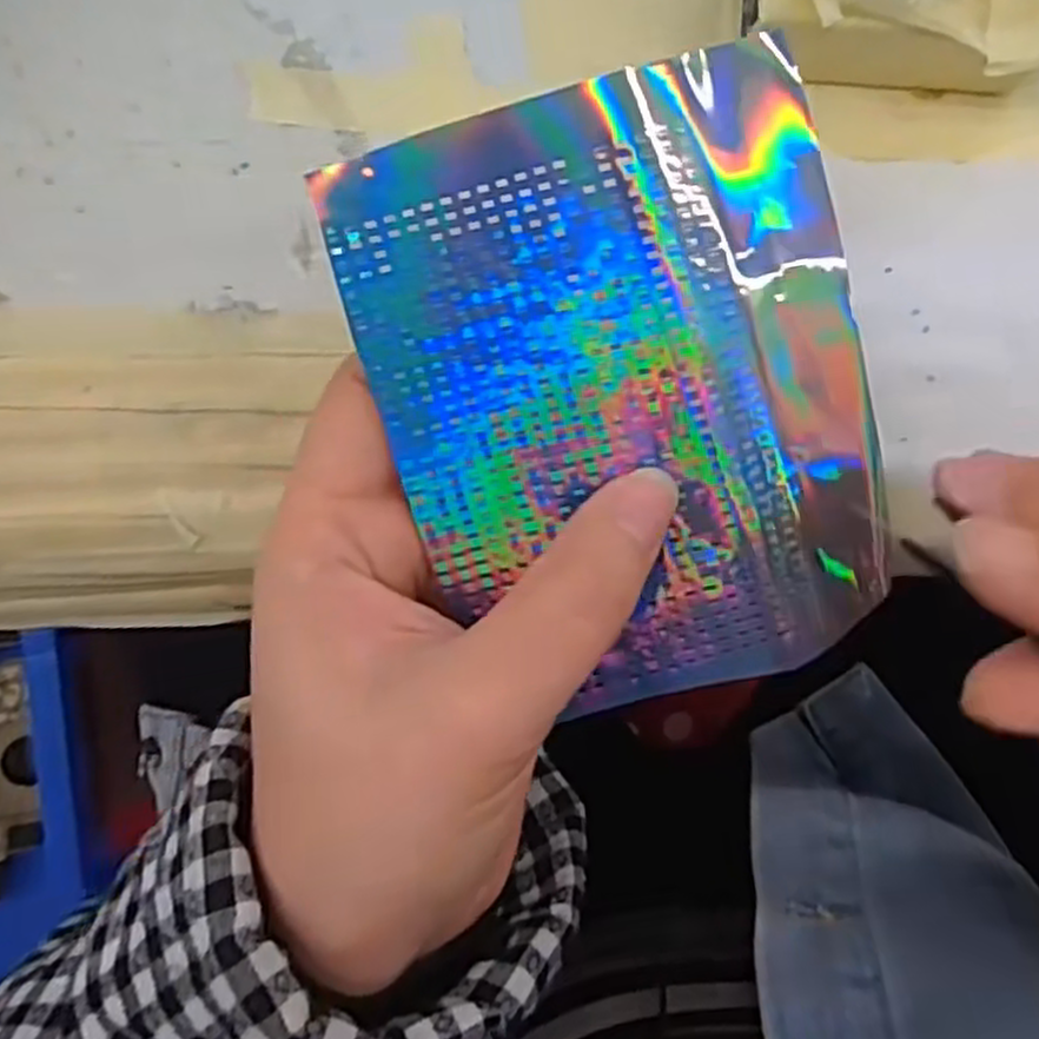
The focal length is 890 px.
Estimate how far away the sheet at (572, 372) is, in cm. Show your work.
Endpoints: (545, 92), (707, 686)
Real size ≈ 12.3 cm
Apparent size = sqrt((707 - 545)^2 + (686 - 92)^2) = 616 px
Distance = focal length * real size / apparent size = 890 * 12.3 / 616 = 17.8 cm
